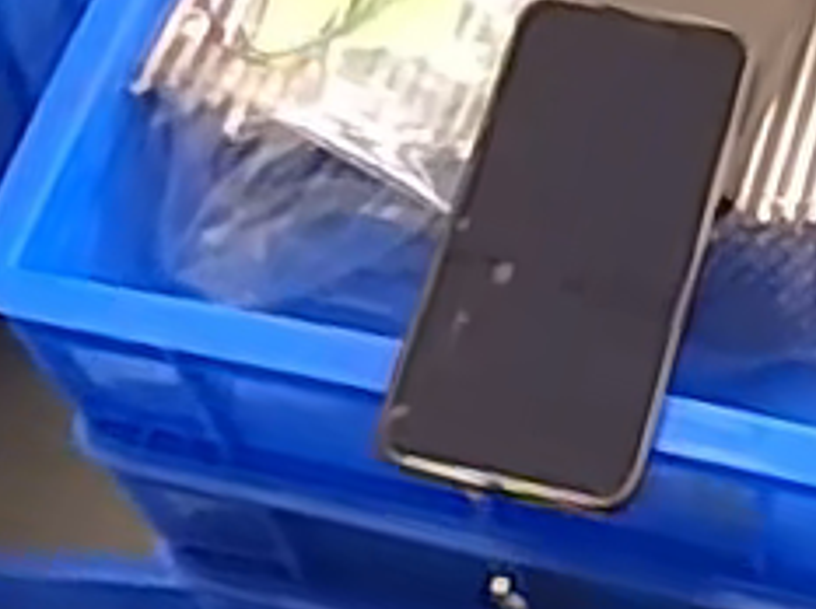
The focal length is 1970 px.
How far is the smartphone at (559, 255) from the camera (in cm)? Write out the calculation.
Edges: (627, 9), (491, 491)
Actual span across the view ≈ 14.9 cm
Apparent span = √((627 − 491)² + (491 − 9)²) = 501 px
Depth = focal length × actual span ÷ apparent span = 1970 × 14.9 ÷ 501 = 58.6 cm
